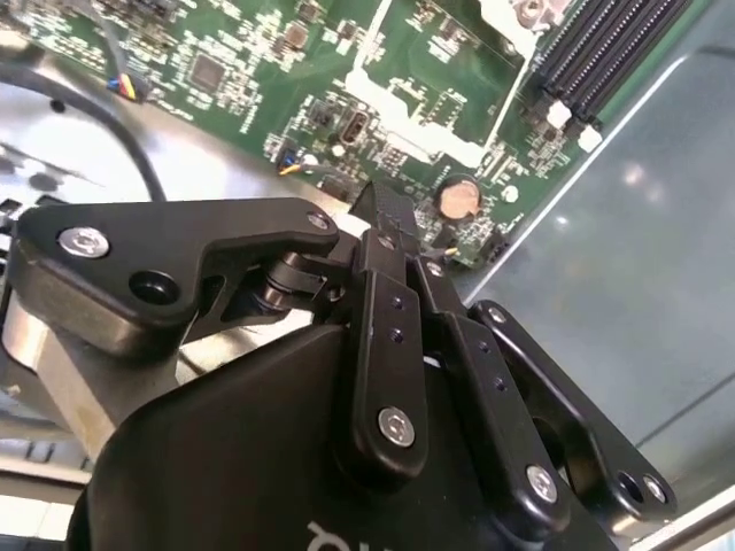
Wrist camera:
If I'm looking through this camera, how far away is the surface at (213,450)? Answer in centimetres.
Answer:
around 5.9 cm
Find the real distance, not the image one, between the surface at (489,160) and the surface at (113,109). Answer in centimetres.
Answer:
around 16.6 cm
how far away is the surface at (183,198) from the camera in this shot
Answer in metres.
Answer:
around 0.216 m
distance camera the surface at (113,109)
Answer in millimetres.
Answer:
around 189 mm
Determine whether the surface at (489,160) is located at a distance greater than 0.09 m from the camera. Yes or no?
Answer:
yes
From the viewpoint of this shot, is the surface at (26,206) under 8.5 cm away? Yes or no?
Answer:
no
